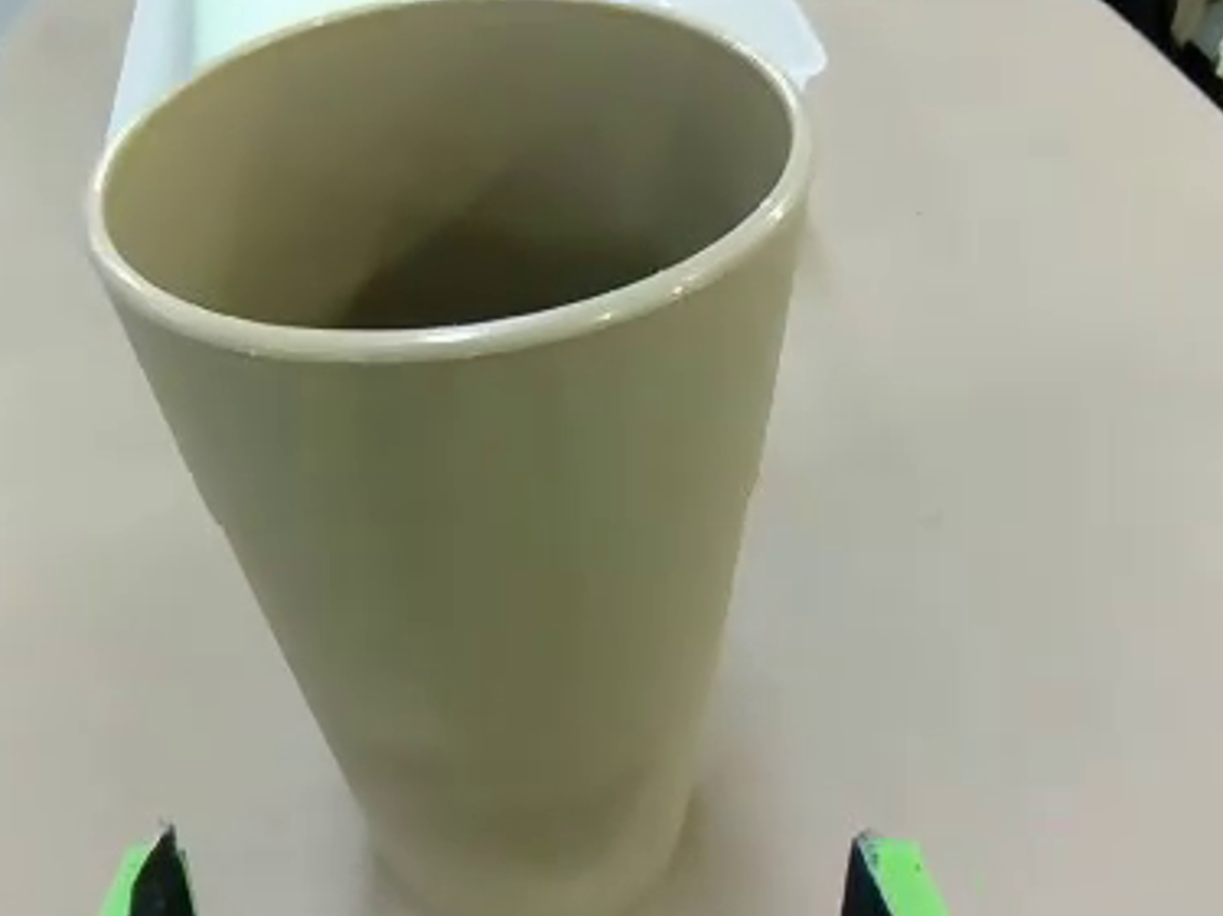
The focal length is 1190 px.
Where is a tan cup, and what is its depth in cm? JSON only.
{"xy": [451, 259], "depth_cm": 18.5}
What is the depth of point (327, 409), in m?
0.111
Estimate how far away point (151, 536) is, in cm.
31.2
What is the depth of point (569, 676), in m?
0.148
